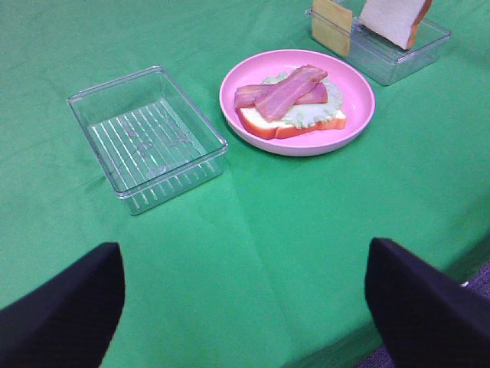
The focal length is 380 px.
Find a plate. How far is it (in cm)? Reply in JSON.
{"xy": [262, 65], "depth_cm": 58.1}
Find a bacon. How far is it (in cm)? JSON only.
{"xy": [281, 96], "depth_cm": 51.3}
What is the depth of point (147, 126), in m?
0.522
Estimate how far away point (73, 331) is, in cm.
8.8
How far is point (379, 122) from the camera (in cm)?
52.8
